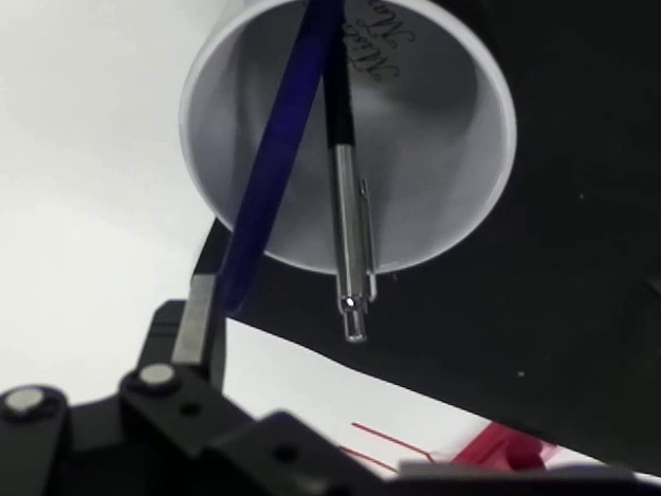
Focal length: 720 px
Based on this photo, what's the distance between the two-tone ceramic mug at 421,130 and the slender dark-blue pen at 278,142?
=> 0.07 m.
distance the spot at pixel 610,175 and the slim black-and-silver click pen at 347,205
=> 0.14 m.
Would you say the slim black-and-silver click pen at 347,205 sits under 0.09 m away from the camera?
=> No.
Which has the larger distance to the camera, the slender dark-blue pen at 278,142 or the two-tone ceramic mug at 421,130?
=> The two-tone ceramic mug.
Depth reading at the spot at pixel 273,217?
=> 0.21 m.
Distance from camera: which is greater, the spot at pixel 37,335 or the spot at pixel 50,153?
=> The spot at pixel 37,335.
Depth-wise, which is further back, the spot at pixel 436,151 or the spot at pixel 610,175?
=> The spot at pixel 610,175.
